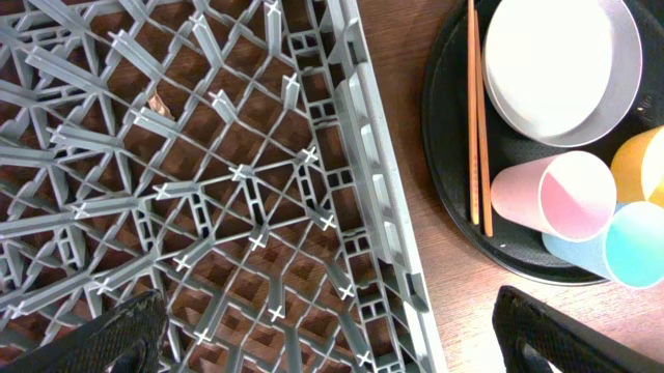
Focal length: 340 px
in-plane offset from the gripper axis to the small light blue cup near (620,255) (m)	right: 0.272 / down: 0.123
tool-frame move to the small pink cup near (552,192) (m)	right: 0.200 / down: 0.066 / forward: 0.201
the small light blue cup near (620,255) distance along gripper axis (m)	0.183
